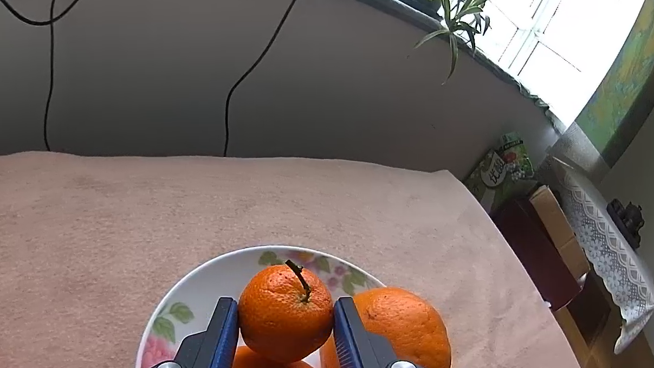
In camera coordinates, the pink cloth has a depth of 16.7 centimetres.
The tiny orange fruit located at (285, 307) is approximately 3.4 centimetres in width.
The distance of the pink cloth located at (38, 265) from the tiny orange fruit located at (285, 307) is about 16.7 centimetres.
